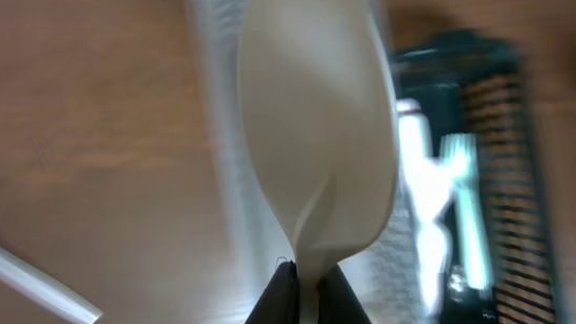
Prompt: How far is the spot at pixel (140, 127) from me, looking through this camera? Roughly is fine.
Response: Around 311 mm

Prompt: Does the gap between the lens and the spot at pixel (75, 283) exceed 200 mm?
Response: Yes

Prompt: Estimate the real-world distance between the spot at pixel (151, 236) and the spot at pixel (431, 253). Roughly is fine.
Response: Around 264 mm

